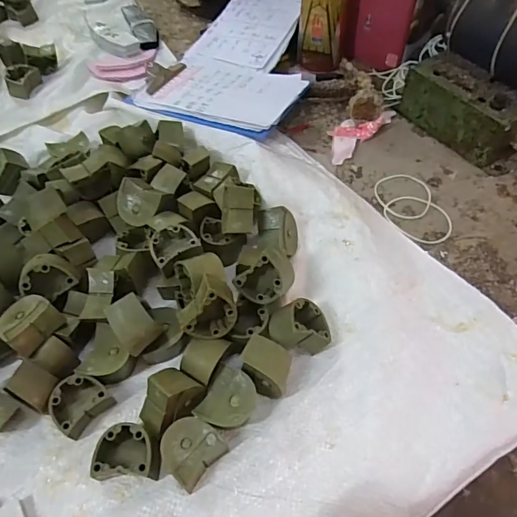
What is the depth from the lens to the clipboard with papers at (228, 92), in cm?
59.5
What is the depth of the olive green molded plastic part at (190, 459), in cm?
34.1
